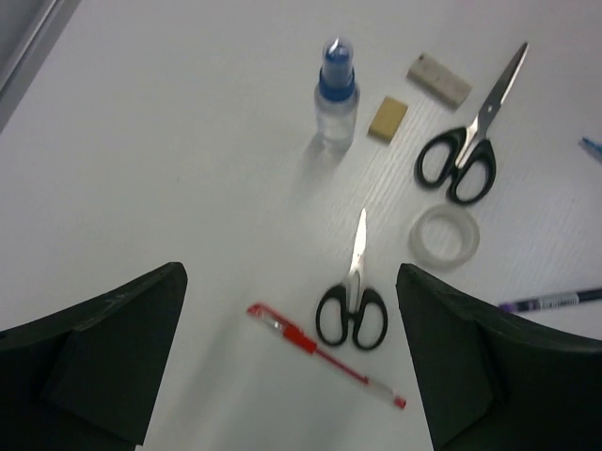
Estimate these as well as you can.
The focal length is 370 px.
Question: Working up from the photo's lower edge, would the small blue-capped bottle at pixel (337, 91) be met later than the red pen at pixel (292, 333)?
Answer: yes

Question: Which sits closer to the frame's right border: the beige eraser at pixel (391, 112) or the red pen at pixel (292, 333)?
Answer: the beige eraser

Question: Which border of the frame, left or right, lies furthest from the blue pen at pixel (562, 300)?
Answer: left

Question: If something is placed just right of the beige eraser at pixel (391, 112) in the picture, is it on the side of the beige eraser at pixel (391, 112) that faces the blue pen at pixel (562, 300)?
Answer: yes

